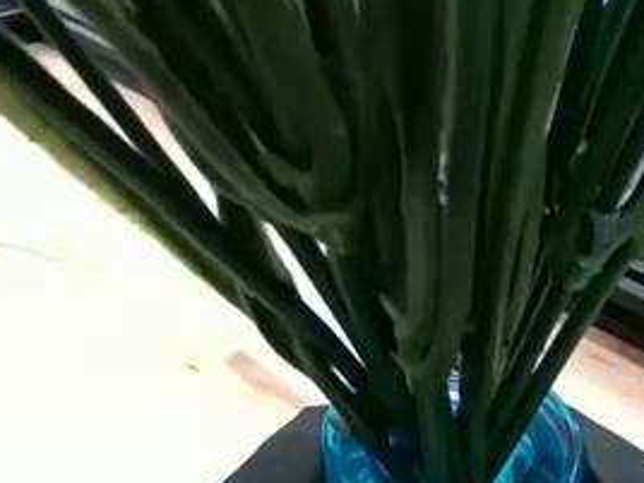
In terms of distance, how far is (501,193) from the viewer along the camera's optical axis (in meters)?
0.067

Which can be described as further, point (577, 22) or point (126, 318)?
point (126, 318)

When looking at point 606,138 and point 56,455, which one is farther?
point 56,455

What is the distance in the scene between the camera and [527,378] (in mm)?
81

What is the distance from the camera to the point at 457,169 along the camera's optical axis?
0.209 ft

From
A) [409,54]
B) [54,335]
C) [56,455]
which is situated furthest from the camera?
[54,335]

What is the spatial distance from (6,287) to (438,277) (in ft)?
0.861

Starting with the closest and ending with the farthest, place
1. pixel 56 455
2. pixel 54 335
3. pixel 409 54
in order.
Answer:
pixel 409 54
pixel 56 455
pixel 54 335

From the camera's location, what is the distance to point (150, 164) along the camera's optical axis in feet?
0.221

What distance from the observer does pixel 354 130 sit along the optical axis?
0.065 m

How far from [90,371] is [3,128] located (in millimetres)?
206

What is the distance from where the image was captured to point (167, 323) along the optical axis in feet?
0.912

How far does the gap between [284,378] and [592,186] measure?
193 millimetres

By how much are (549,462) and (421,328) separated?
0.030 m

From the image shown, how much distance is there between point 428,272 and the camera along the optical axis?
69mm

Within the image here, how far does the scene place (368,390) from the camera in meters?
0.082

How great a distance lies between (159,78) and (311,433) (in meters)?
0.047

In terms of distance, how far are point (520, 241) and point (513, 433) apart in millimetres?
25

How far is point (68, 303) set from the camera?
28.9 cm

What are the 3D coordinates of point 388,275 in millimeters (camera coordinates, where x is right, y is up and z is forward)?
(6, -3, 72)

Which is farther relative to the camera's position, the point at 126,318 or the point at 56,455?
the point at 126,318

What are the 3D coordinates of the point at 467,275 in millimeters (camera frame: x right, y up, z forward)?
(13, -3, 70)

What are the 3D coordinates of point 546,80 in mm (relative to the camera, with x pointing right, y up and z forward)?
(18, 13, 62)
